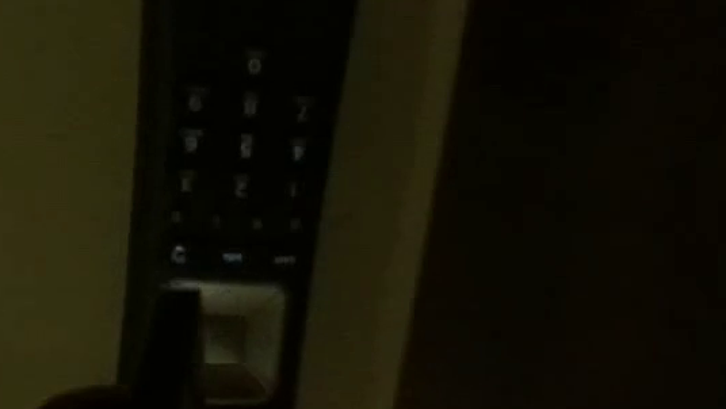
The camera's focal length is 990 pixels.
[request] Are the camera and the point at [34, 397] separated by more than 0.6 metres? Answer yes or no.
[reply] No
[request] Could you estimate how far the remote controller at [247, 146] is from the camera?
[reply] Roughly 0.239 metres.
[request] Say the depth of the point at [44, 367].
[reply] The point at [44, 367] sits about 0.260 metres away.
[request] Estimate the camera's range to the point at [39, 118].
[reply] The camera is 0.241 metres from the point at [39, 118].
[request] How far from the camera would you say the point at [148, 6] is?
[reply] It's about 0.237 metres away.
